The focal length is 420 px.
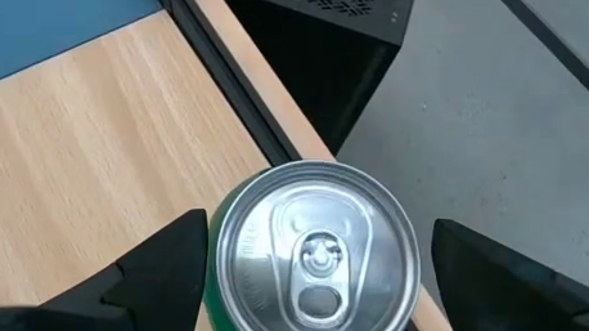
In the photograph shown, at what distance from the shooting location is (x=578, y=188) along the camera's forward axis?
124.1 cm

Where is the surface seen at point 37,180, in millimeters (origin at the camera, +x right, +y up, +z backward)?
(-144, -9, -228)

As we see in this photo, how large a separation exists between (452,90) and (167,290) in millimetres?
1357

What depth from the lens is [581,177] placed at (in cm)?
125.8

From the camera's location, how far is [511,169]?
4.037 feet

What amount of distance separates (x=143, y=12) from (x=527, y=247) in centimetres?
116.8

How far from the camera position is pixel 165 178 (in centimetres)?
24.1

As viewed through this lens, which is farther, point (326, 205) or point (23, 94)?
point (23, 94)

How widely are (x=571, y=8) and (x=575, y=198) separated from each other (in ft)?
2.623

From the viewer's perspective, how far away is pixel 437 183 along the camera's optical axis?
1.175 meters

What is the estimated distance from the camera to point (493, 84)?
133.7 cm

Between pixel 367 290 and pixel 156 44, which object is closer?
pixel 367 290

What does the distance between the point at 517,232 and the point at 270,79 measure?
1094mm

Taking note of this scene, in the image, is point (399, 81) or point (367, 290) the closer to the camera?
point (367, 290)

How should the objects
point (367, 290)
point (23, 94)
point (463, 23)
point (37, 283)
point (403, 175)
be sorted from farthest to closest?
point (463, 23), point (403, 175), point (23, 94), point (37, 283), point (367, 290)

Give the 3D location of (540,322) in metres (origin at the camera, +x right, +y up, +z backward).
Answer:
(0.039, -0.025, -0.067)

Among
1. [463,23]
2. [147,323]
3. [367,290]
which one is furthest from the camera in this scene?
[463,23]

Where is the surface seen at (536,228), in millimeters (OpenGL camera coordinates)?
(677, -176, -1169)

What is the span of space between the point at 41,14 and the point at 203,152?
188 millimetres

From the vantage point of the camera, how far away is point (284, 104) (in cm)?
29.1

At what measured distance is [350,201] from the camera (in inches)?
4.03

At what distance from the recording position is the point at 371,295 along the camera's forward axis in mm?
94

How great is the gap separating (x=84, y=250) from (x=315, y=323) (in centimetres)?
17.6
